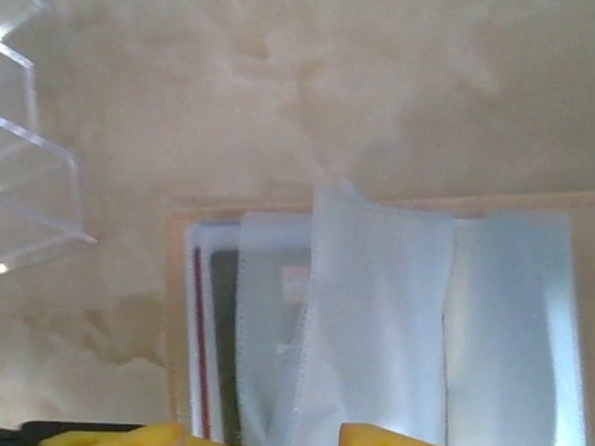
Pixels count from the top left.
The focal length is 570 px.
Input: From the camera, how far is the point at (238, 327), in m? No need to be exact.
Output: Around 0.17 m
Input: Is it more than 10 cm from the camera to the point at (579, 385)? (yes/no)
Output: Yes
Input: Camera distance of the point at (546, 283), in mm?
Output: Around 140 mm
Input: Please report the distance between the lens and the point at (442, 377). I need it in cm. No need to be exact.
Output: Around 15 cm
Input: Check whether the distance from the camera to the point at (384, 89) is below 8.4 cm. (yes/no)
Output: No
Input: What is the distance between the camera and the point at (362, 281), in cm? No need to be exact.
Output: Around 16 cm
